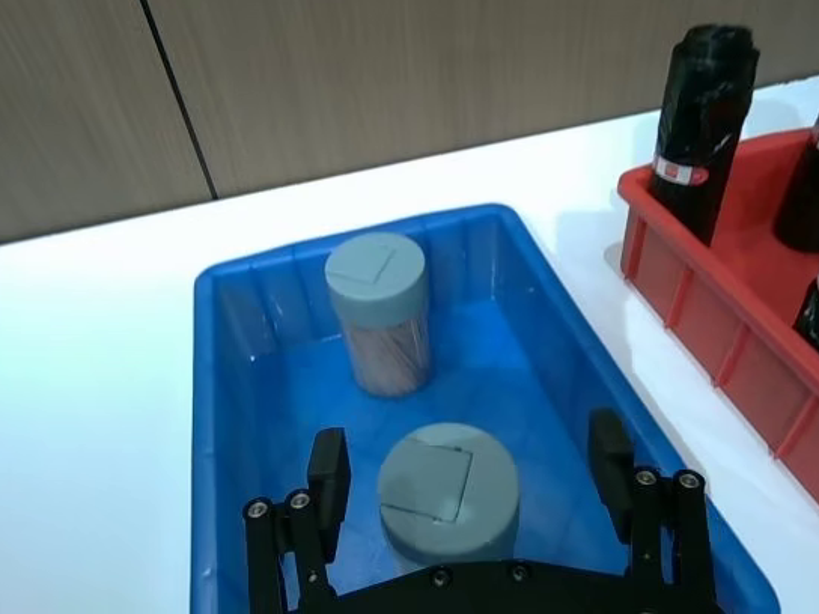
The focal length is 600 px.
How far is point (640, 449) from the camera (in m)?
0.224
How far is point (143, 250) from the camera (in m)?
0.440
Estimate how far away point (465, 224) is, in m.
0.337
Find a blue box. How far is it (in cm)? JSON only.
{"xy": [523, 366], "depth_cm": 33.3}
